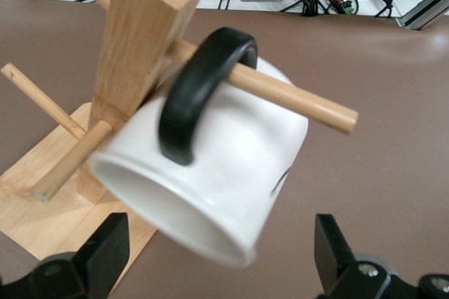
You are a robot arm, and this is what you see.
If the peg at (300,100) tows the mug at (208,172) behind it, which way is the pair heading in the image, left or right?
Answer:
Right.
Of the mug at (208,172) and the peg at (300,100), how many sit further right in the photo than the peg at (300,100): none or one?
Answer:
None.
